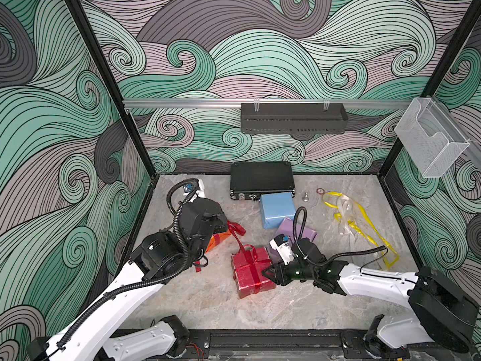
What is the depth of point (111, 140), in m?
0.934
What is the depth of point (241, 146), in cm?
116.3
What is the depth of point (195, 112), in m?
1.029
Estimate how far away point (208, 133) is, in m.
1.114
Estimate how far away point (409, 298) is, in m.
0.448
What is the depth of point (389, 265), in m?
0.912
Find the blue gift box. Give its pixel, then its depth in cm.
(277, 207), 100.9 cm
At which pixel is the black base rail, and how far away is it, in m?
(214, 339), 0.778 m
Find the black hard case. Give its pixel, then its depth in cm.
(251, 180), 114.3 cm
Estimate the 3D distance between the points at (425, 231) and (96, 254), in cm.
125.3
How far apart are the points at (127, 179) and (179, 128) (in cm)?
31.9
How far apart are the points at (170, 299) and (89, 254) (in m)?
0.312
